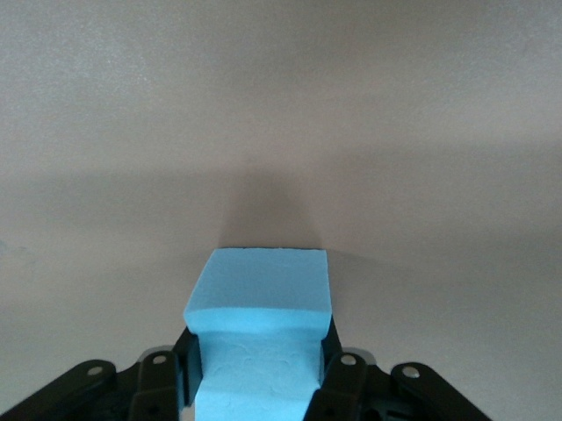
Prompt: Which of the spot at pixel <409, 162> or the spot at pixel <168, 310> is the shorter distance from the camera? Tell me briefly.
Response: the spot at pixel <409, 162>

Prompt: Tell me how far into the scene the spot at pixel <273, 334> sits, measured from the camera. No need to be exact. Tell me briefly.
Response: Roughly 13 centimeters.

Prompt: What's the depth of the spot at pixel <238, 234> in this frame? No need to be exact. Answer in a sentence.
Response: It's about 18 centimeters away.

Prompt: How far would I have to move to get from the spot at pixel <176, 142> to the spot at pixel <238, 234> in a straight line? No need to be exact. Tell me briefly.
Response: Approximately 6 centimeters.

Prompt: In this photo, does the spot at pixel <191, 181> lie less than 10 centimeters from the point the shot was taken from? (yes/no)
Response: no

